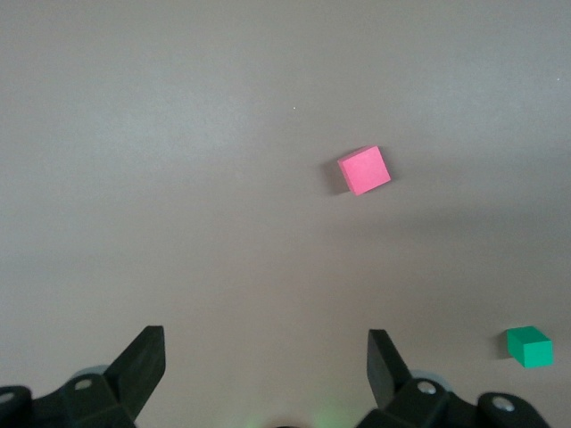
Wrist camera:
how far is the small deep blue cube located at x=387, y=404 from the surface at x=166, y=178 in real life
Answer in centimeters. I can't answer that: there isn't a small deep blue cube in the photo.
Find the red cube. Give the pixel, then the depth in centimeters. x=365, y=170, 54.1 cm
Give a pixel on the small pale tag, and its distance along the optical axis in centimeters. This photo doesn't show any small pale tag.
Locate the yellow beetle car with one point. No yellow beetle car in view, so I can't say.
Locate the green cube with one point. x=529, y=346
